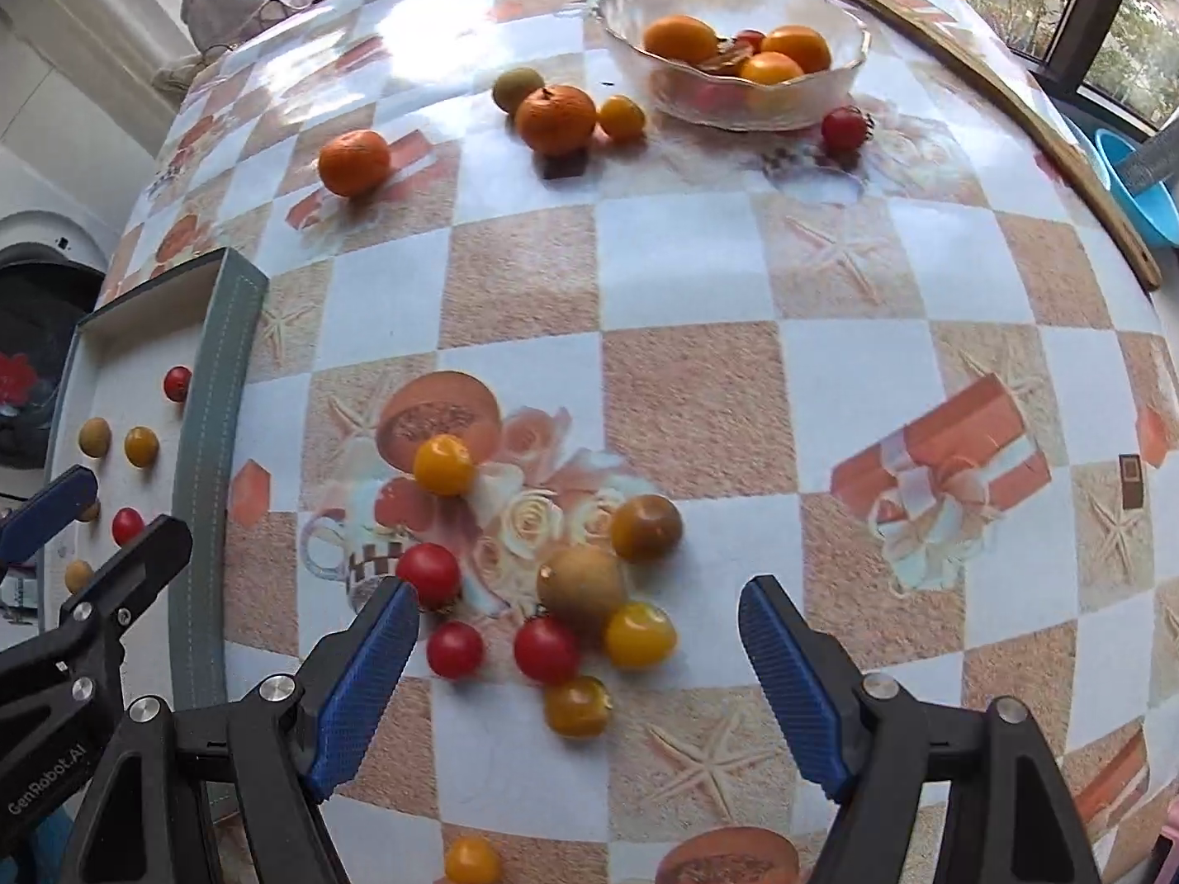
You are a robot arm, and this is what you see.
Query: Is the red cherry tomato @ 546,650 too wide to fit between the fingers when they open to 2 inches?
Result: No.
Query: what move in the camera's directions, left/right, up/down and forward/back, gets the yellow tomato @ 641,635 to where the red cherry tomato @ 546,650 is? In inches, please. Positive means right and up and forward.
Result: -1.1, -0.3, 0.2
